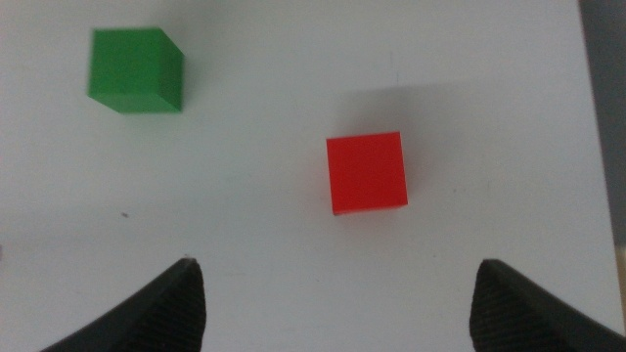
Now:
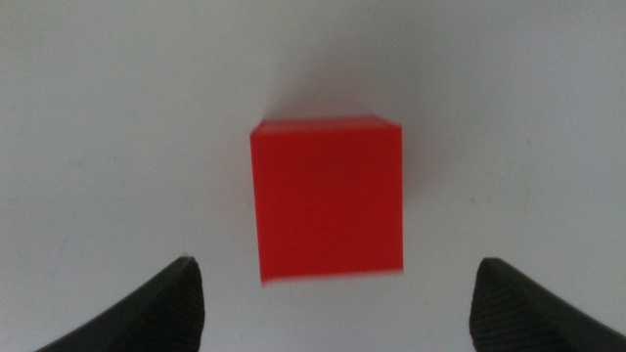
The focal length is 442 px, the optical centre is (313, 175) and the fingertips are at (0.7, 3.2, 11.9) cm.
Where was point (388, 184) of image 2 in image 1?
[395, 160]
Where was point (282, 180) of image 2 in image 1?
[342, 162]
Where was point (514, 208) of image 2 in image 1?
[481, 194]
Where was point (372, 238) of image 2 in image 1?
[388, 187]
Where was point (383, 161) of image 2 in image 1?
[392, 149]
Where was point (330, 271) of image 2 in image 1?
[368, 207]
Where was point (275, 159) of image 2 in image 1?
[339, 152]
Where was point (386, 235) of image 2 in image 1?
[396, 186]
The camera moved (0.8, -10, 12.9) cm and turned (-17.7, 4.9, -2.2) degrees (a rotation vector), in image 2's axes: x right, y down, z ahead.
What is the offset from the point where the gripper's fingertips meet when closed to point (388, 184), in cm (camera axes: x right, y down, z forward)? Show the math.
Same point in image 1: (395, 160)
Lens distortion: small
With the camera's turn undone = (395, 160) rotated by (17.7, -4.9, 2.2) degrees = (363, 21)
Parallax in y = 21 - 184 = -163 px
Pixels from centre = 21 - 175 = -154 px
Depth = (focal length × move down - pixels from centre × move ahead) / parallax = (442 × (-10) - (-154) × 12.9) / (-163) = (-4420 - (-1986.6)) / (-163) = -2433.4 / (-163) = 14.9 cm
Right of the camera = (x - centre x) × depth / focal length = (388 - 313) × 14.9 / 442 = 2.5 cm
Down from the camera = (y - centre y) × depth / focal length = (184 - 175) × 14.9 / 442 = 0.3 cm
From the fingertips = (right, down, depth) - fingertips = (2.5, 0.3, 14.9) - (0.7, 3.2, 11.9) = (1.8, -2.9, 3.0) cm
If I closed now, would that point be between the fingertips? no
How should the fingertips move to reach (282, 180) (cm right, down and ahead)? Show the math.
Same point in image 1: (342, 162)
Lens distortion: small
With the camera's turn undone = (342, 162) rotated by (17.7, -4.9, 2.2) degrees = (308, 20)
Parallax in y = 20 - 180 = -160 px
Pixels from centre = 20 - 175 = -155 px
Depth = (focal length × move down - pixels from centre × move ahead) / parallax = (442 × (-10) - (-155) × 12.9) / (-160) = (-4420 - (-1999.5)) / (-160) = -2420.5 / (-160) = 15.1 cm
Right of the camera = (x - centre x) × depth / focal length = (282 - 313) × 15.1 / 442 = -1.1 cm
Down from the camera = (y - centre y) × depth / focal length = (180 - 175) × 15.1 / 442 = 0.2 cm
From the fingertips = (right, down, depth) - fingertips = (-1.1, 0.2, 15.1) - (0.7, 3.2, 11.9) = (-1.8, -3.0, 3.2) cm
If I closed now, would that point be between the fingertips? no
